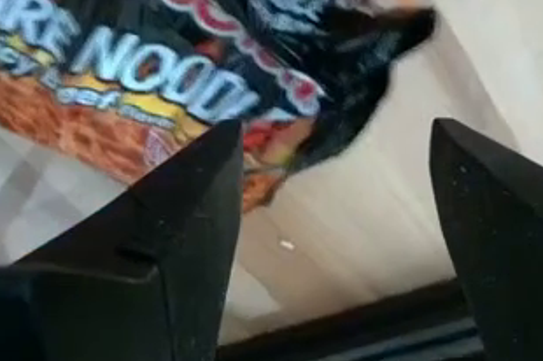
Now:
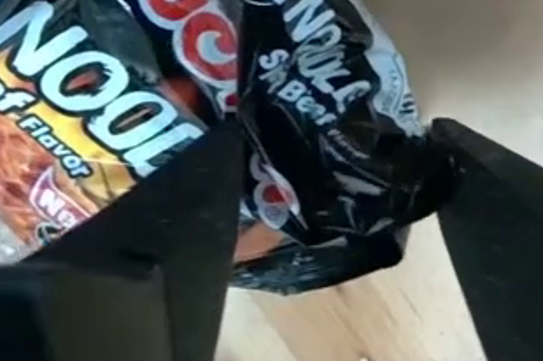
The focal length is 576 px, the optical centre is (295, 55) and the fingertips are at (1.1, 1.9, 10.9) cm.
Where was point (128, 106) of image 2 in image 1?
[182, 71]
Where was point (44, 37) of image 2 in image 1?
[109, 49]
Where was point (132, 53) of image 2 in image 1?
[170, 36]
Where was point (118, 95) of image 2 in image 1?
[172, 67]
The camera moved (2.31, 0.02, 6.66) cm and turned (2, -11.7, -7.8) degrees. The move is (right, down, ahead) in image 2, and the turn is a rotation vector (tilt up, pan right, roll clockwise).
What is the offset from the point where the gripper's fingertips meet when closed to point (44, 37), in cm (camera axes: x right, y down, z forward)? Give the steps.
In image 1: (109, 49)
Lens distortion: small
Without the rotation = (109, 49) rotated by (-2, 11.7, 7.8) degrees = (233, 53)
Shift in x = 233 - 44 = 189 px
Pixels from centre = 233 - 295 = -62 px
Depth = (focal length × move right - pixels from centre × move ahead) / shift = (576 × 2.31 - (-62) × 6.66) / 189 = (1330.56 - (-412.92)) / 189 = 1743.48 / 189 = 9.2 cm
Right of the camera = (x - centre x) × depth / focal length = (44 - 295) × 9.2 / 576 = -4.0 cm
Down from the camera = (y - centre y) × depth / focal length = (37 - 55) × 9.2 / 576 = -0.3 cm
From the fingertips = (right, down, depth) - fingertips = (-4.0, -0.3, 9.2) - (1.1, 1.9, 10.9) = (-5.1, -2.2, -1.7) cm
Between the fingers? no
